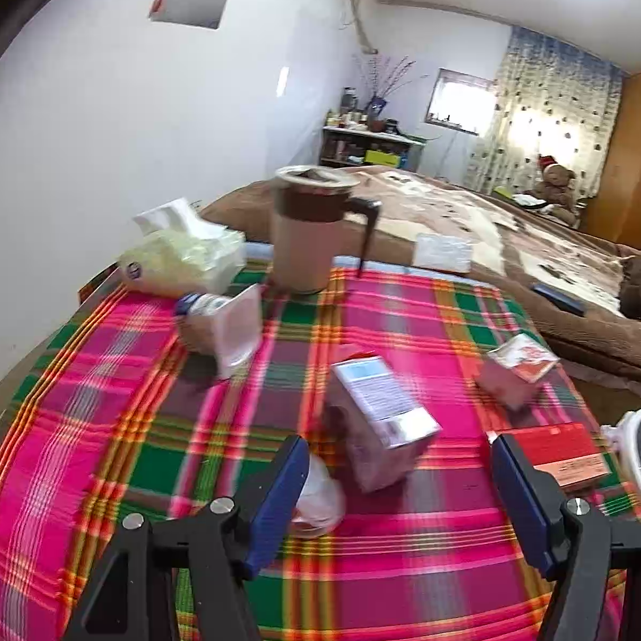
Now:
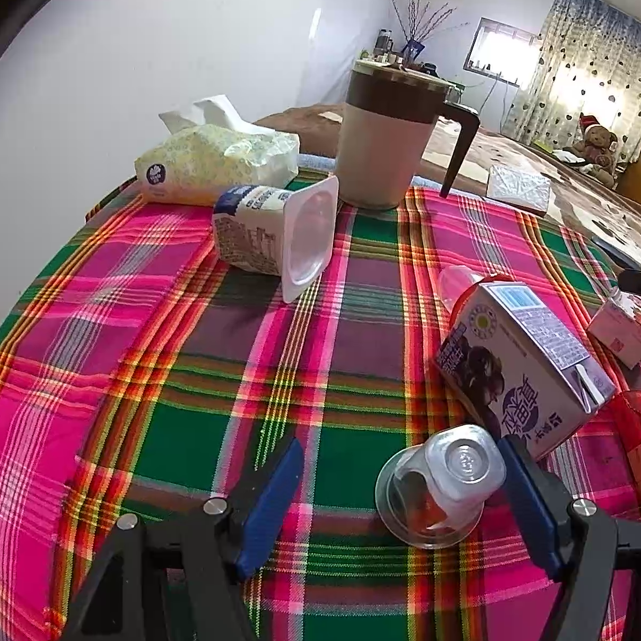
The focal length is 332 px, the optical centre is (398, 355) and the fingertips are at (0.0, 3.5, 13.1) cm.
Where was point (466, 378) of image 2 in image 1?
[336, 428]
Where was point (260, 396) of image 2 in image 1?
[205, 440]
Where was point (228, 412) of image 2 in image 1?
[184, 449]
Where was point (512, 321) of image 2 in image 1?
[346, 389]
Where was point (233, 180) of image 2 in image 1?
[190, 281]
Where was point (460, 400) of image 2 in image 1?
[335, 443]
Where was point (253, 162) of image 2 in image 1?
[204, 266]
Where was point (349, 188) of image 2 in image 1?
[281, 280]
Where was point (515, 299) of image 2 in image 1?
[360, 372]
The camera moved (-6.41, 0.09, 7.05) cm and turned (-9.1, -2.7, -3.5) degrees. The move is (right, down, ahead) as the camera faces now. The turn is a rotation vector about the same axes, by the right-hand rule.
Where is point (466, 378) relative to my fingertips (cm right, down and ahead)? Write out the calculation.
Match in image 1: (336, 428)
Lens distortion: small
With the camera's turn undone = (336, 428) rotated by (9.1, 2.7, 3.5) degrees = (351, 371)
Shift in x = 351 − 466 = -115 px
Pixels from centre = 351 − 398 = -47 px
Depth = (focal length × move right − pixels from centre × move ahead) ÷ shift = (332 × (-6.41) − (-47) × 7.05) ÷ (-115) = (-2128.12 − (-331.35)) ÷ (-115) = -1796.77 ÷ (-115) = 15.6 cm
Right of the camera = (x − centre x) × depth ÷ focal length = (466 − 398) × 15.6 ÷ 332 = 3.2 cm
Down from the camera = (y − centre y) × depth ÷ focal length = (378 − 355) × 15.6 ÷ 332 = 1.1 cm
Offset = (right, down, depth) − fingertips = (3.2, 1.1, 15.6) − (0.0, 3.5, 13.1) = (3.2, -2.4, 2.5) cm
If I closed now, would that point be between the fingertips? no
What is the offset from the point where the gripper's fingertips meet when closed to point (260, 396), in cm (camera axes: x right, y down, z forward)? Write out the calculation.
Match in image 1: (205, 440)
Lens distortion: too large to triangulate
Depth ≈ 13.3 cm
Right of the camera ≈ -5.9 cm
Down from the camera ≈ 1.8 cm
Offset = (right, down, depth) − fingertips = (-5.9, 1.8, 13.3) − (0.0, 3.5, 13.1) = (-5.9, -1.7, 0.2) cm
If I closed now, would that point be between the fingertips? no
